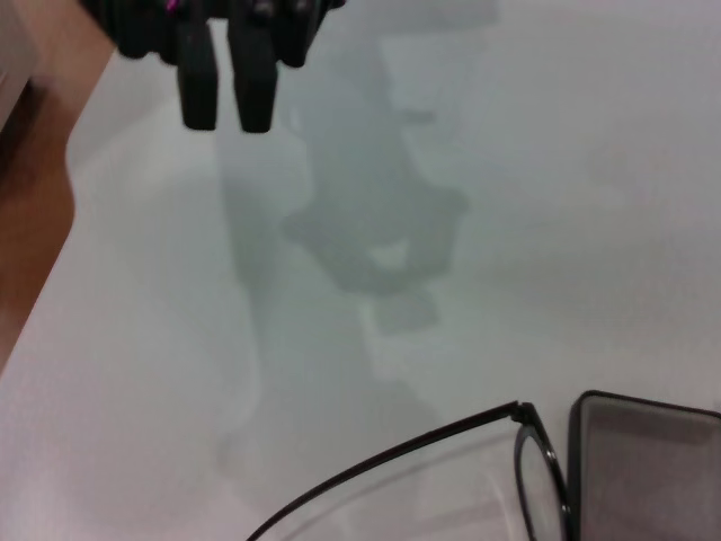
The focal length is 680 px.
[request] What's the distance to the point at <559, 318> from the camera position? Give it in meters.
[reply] I'd say 0.330 meters.
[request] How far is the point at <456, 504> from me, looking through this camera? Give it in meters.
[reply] Somewhere near 0.291 meters.
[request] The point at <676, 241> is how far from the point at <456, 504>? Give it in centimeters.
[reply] About 17.6 centimeters.
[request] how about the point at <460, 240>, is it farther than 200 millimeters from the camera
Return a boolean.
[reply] True
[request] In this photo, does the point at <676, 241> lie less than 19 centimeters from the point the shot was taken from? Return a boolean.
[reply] False
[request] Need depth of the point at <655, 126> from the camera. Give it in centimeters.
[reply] It's 38.8 centimeters away.
